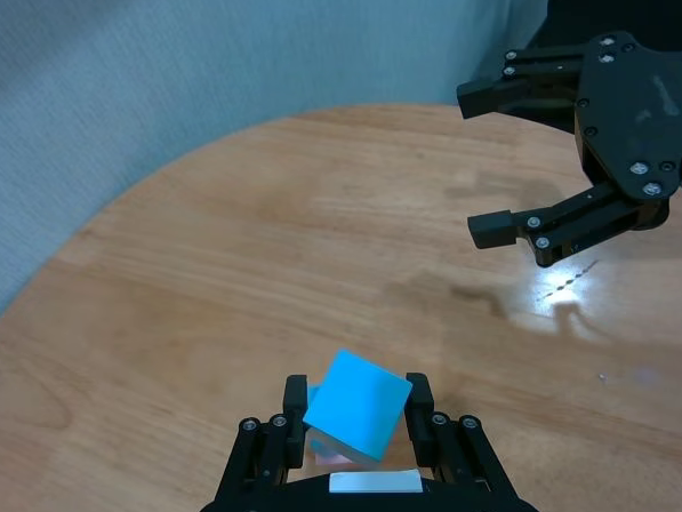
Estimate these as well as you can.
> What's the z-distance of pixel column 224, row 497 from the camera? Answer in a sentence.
It's 4.6 inches away.
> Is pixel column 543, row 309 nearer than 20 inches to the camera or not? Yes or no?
yes
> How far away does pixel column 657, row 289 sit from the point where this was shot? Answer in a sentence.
I'd say 11.4 inches.
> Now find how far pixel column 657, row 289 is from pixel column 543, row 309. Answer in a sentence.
They're about 2.9 inches apart.
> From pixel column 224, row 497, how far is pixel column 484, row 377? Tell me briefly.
approx 7.8 inches
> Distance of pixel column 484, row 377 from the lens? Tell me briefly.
10.8 inches, roughly.
